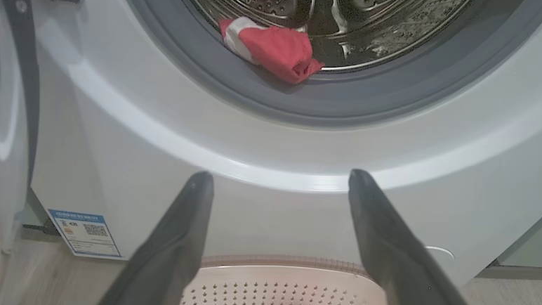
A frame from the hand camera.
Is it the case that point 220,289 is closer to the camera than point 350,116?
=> No
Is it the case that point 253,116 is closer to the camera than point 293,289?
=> Yes
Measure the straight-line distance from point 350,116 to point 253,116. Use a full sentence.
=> Measured point to point, point 350,116 and point 253,116 are 0.096 m apart.
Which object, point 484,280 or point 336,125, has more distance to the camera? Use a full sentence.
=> Between point 484,280 and point 336,125, the one lying at greater depth is point 484,280.
